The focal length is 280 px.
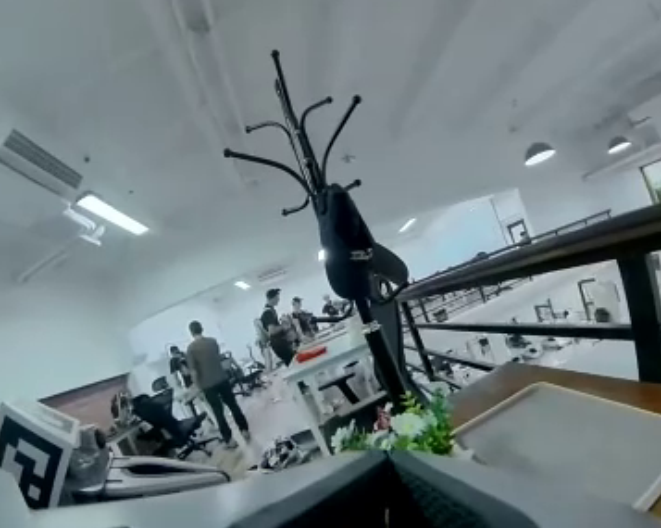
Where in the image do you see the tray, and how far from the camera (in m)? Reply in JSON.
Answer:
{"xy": [584, 440], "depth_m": 0.227}

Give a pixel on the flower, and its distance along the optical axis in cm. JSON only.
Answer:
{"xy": [417, 428], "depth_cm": 24.1}

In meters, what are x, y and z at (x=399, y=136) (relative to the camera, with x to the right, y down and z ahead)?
(0.990, -2.003, 4.172)

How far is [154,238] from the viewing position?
172.25 inches

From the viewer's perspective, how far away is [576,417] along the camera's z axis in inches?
10.75

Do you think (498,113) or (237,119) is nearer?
(237,119)

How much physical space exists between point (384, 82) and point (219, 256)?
11.287ft

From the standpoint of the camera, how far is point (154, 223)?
4246 millimetres

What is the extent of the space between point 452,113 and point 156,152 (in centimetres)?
414.8

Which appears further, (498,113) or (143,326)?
(143,326)

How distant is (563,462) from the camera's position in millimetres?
217

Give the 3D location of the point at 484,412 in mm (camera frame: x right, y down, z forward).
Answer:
(303, 293, 450)

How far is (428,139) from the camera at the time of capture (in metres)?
4.19

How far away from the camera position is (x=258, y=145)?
3708mm

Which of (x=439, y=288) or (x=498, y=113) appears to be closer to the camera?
(x=439, y=288)

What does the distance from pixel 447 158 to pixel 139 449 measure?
256.29 inches

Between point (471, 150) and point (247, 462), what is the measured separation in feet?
17.48

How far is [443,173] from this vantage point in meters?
4.32

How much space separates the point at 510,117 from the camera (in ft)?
13.20
